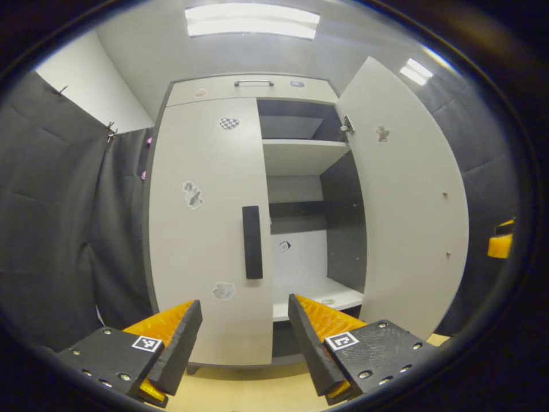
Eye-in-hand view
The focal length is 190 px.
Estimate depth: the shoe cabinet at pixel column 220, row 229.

38.1 cm

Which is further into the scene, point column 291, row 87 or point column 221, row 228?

Point column 291, row 87

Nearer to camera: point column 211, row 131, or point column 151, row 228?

Point column 151, row 228

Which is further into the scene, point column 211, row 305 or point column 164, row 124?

Point column 164, row 124

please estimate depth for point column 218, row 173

40.9 cm

